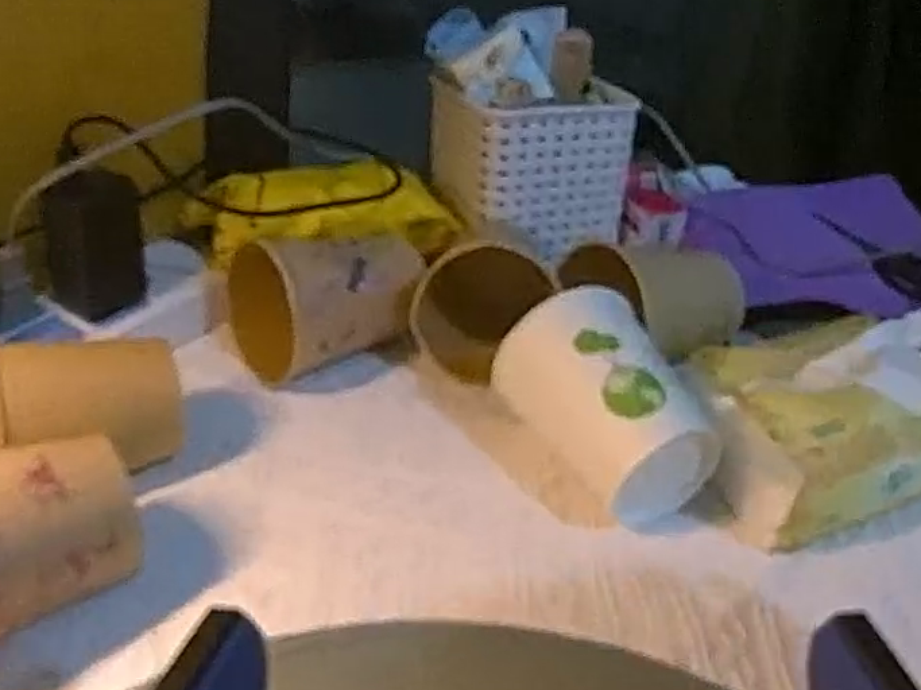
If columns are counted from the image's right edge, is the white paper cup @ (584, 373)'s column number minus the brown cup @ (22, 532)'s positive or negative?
negative

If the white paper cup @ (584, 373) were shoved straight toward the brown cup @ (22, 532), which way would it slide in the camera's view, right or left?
left

